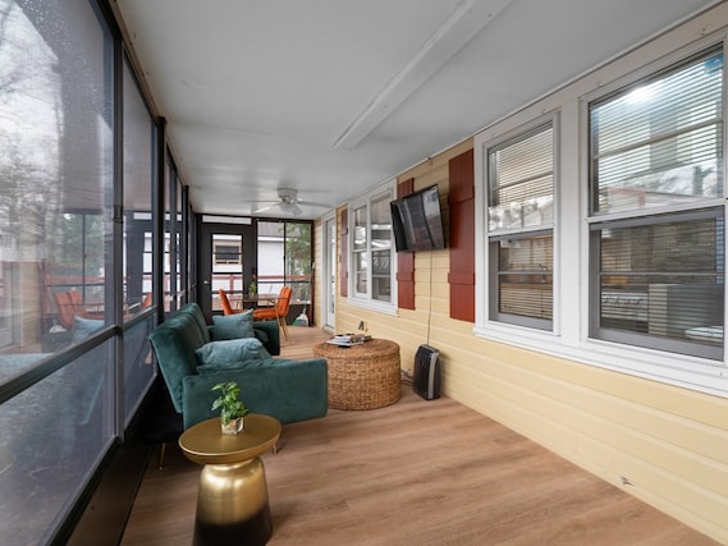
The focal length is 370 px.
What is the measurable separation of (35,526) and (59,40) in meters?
1.61

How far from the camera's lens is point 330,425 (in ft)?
10.2

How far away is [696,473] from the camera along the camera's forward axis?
1.85m

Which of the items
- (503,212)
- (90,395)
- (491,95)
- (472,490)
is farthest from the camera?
(503,212)

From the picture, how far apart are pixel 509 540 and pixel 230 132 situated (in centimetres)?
361

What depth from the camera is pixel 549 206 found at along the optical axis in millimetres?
2765

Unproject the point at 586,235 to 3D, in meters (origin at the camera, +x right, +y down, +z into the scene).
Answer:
(1.47, -0.24, 2.42)

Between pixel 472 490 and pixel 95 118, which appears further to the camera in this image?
pixel 472 490

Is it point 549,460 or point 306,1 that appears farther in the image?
point 549,460

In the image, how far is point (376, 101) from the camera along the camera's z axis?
271 cm

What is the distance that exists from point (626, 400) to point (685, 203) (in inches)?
45.7

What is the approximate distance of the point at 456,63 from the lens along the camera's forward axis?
7.44 ft

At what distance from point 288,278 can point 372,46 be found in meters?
6.92

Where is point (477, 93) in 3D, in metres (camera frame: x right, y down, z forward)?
(0.82, -1.29, 2.66)

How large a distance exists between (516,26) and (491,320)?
2.26 meters

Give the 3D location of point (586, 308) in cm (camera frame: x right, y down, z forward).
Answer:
(148, 24, 243)

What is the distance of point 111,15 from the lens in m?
1.79

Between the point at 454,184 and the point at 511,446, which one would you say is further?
the point at 454,184

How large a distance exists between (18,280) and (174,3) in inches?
58.4

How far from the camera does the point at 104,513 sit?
62.3 inches

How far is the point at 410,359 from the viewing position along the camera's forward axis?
4534 mm

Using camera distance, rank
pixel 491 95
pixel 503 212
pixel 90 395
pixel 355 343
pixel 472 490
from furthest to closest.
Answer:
1. pixel 355 343
2. pixel 503 212
3. pixel 491 95
4. pixel 472 490
5. pixel 90 395

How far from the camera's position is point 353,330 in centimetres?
628
